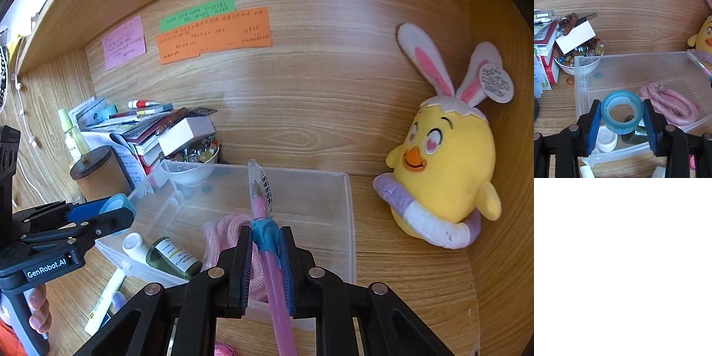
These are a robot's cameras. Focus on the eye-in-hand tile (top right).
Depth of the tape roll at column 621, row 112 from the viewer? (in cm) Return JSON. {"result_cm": 23.6}
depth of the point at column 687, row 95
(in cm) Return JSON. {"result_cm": 27.7}
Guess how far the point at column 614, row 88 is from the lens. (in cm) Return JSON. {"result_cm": 26.9}
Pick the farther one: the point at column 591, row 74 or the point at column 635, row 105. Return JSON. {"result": "point at column 591, row 74"}
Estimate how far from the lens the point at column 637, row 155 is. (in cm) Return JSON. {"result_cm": 18.6}
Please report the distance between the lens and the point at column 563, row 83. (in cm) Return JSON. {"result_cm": 26.3}
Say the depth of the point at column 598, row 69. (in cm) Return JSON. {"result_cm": 23.9}
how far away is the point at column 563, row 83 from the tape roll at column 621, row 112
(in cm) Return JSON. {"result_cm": 14.0}
